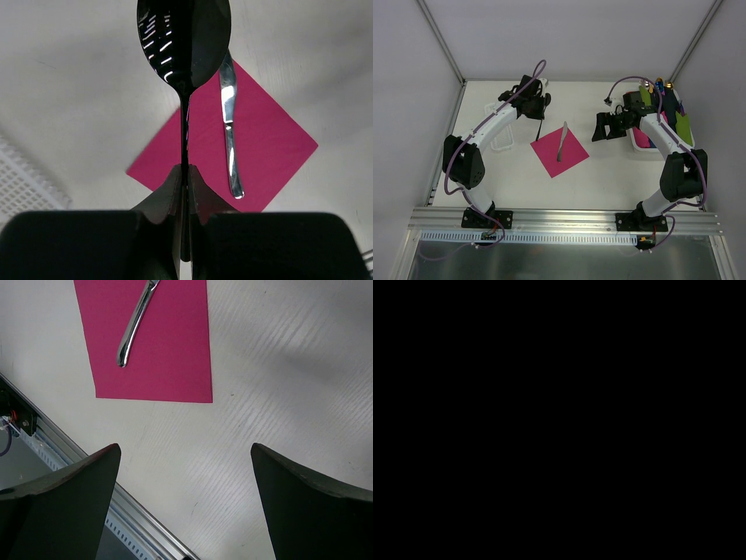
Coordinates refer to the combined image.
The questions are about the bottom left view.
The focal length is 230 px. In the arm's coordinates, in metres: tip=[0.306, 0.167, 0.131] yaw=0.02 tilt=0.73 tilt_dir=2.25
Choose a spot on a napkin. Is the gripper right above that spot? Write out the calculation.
Napkin: pixel (169, 356)
Where the gripper would land: (239, 407)
Gap right in the picture ≈ -0.090 m
Gap up in the picture ≈ 0.054 m
Picture right, in the arm's axes = (cos(yaw), sin(yaw)) = (cos(0.02), sin(0.02)) = (1.000, 0.020)
Picture up, in the arm's axes = (-sin(yaw), cos(yaw)) = (-0.020, 1.000)
Move = gap right × picture right + gap up × picture up = -0.090 × (1.000, 0.020) + 0.054 × (-0.020, 1.000) = (-0.091, 0.052) m
New position = tip + move = (0.306, 0.167) + (-0.091, 0.052) = (0.215, 0.219) m
Length of the move = √((-0.091)² + 0.052²) = 0.105 m
Lined up (within 0.02 m)? 0.105 ≥ 0.02, so no
